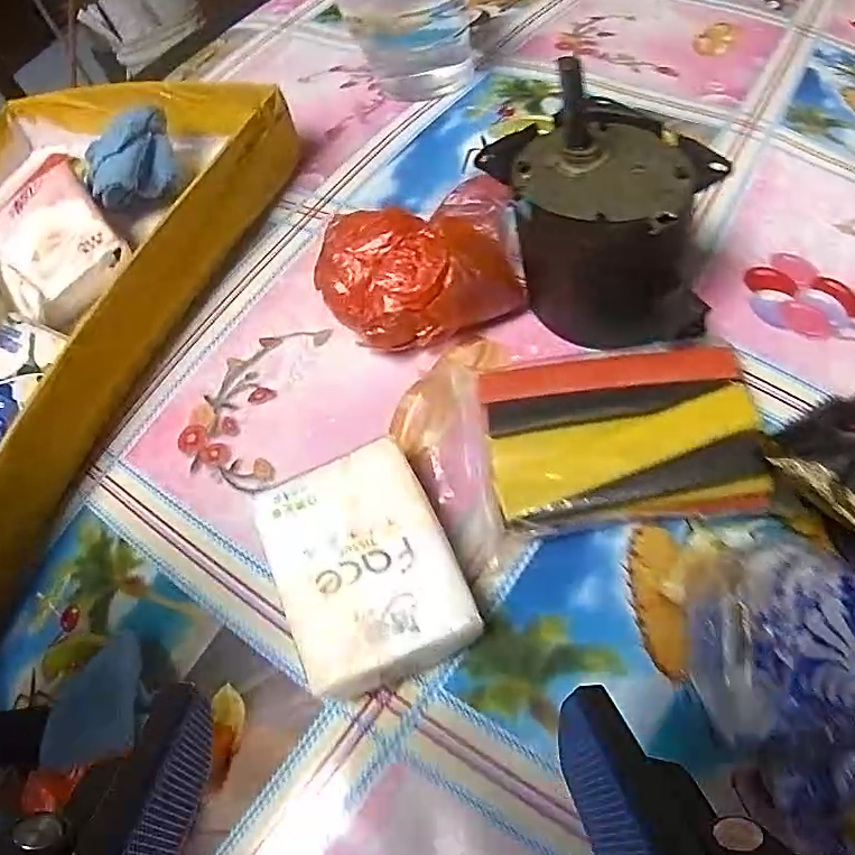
Query: What's the camera depth reading for the blue-and-white crinkled bag seen at (798,694)? Use cm.
Result: roughly 13.7 cm
Query: Before I do anything, I need to know how wide the crumpled red plastic bag seen at (406,273) is. Use cm.
Result: roughly 6.6 cm
Query: Please report the distance between the lens and the crumpled red plastic bag seen at (406,273). Use cm.
Result: roughly 21.8 cm
